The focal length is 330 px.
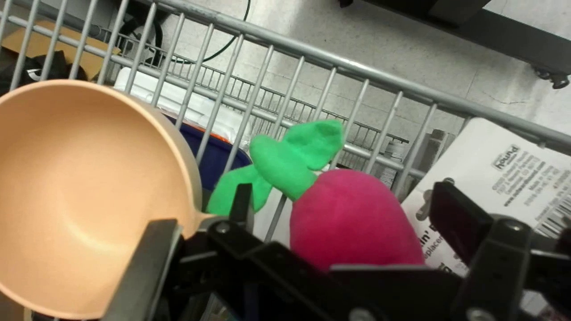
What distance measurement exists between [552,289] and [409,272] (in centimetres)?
5.6

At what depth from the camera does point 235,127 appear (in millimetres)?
626

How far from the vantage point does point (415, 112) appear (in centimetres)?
86.0

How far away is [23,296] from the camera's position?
0.538 feet

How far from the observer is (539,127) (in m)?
0.172

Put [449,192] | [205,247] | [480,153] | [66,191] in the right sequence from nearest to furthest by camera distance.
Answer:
1. [205,247]
2. [449,192]
3. [480,153]
4. [66,191]

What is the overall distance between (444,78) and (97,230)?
34.35 inches

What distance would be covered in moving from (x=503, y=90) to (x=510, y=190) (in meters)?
0.825

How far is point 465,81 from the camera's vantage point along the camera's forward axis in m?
0.842

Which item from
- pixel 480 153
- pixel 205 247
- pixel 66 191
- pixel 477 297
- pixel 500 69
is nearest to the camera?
pixel 477 297

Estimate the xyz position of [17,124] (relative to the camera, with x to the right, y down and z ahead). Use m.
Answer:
(-0.140, -0.019, 0.172)

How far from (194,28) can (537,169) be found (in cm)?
93.3

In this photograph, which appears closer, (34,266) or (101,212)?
(34,266)

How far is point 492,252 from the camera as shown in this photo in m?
0.089

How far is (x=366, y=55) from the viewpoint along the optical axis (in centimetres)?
87.0

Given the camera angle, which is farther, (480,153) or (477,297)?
(480,153)

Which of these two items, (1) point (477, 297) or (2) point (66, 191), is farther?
(2) point (66, 191)

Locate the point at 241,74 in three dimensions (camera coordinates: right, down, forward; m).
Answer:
(-0.121, -0.242, 0.916)

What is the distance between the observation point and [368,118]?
2.877ft

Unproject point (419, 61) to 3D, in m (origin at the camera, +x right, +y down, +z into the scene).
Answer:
(0.351, -0.258, 0.853)

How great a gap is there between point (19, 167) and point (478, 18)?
0.878 meters

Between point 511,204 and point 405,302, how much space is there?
0.116 meters

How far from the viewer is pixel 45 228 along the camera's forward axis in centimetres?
19.4
